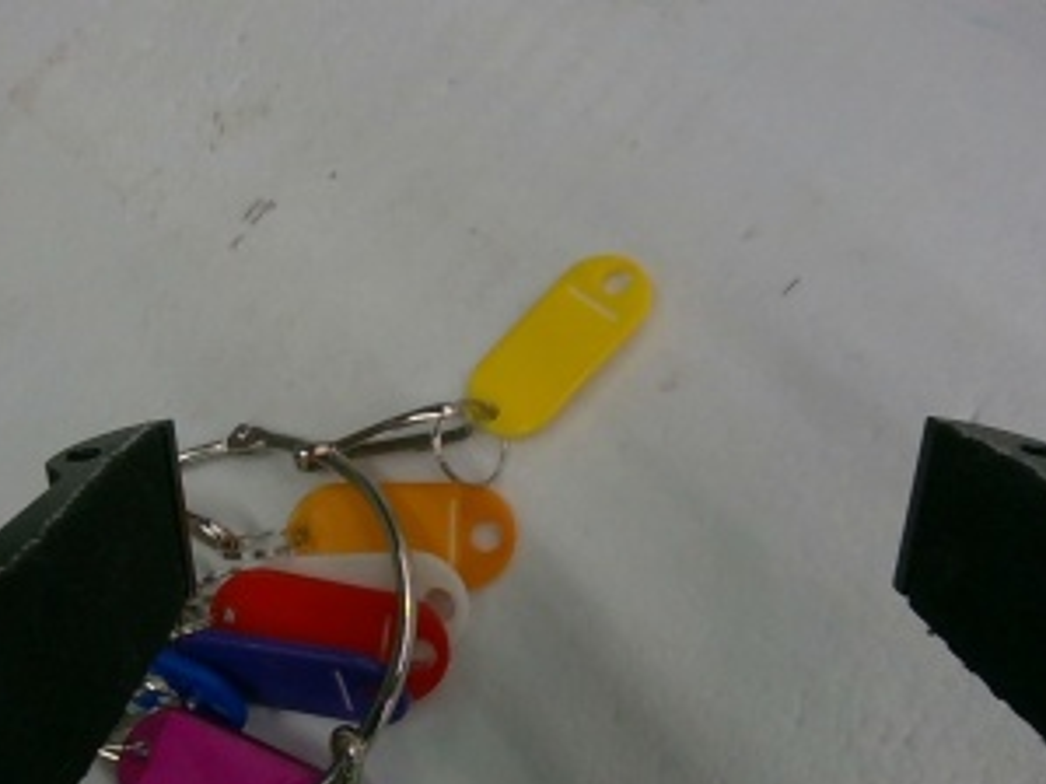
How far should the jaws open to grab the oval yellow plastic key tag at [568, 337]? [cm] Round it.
The oval yellow plastic key tag at [568, 337]: about 2cm.

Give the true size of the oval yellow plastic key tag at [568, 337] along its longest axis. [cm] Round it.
Probably 5cm.

